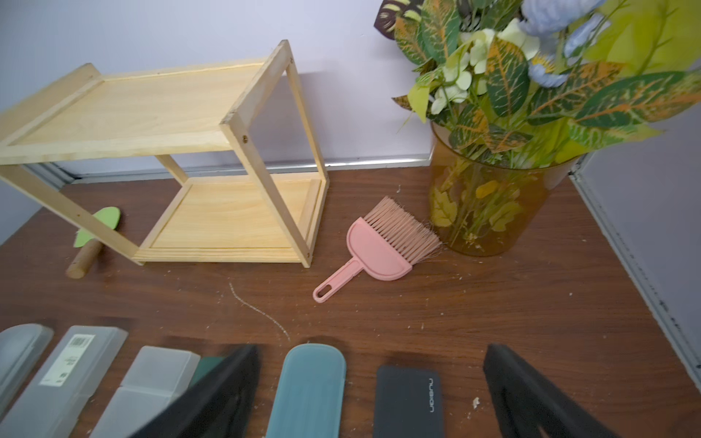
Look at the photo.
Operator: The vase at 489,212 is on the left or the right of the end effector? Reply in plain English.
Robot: The vase at 489,212 lies to the gripper's right.
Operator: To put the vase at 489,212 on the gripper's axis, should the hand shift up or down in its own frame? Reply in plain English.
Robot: To aim directly at the vase at 489,212, the end effector must shift, in its own frame, down.
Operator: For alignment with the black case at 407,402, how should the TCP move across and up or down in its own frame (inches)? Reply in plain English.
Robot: The sideways and vertical offset from the gripper's axis to the black case at 407,402 is 1.9in right and 7.3in down.
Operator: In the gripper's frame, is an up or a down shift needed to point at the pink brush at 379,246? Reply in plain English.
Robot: In the tool frame, pointing straight at the pink brush at 379,246 requires the gripper to move down.
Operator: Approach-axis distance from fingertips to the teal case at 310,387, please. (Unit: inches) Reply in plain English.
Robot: Projected onto the approach axis, the distance from the fingertips to the teal case at 310,387 comes to 4.3in.
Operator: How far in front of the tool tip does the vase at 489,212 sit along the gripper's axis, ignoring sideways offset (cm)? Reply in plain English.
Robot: Counting only the direction the gripper points, the vase at 489,212 is ahead of the jaw tips by 20.6cm.
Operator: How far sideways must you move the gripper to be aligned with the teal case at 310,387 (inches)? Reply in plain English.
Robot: Lining my fingers up with the teal case at 310,387 takes a sideways move of 2.3in left.
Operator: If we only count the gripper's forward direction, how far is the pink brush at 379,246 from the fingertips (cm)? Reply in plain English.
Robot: The pink brush at 379,246 lies ahead of the gripper tips, along the gripper axis, by 27.3cm.
